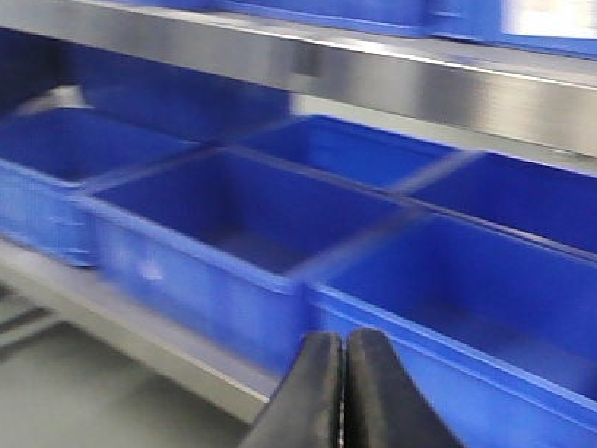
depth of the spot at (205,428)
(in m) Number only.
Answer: 1.49
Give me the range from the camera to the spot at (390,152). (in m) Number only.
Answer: 1.47
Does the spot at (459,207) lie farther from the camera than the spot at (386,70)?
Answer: yes
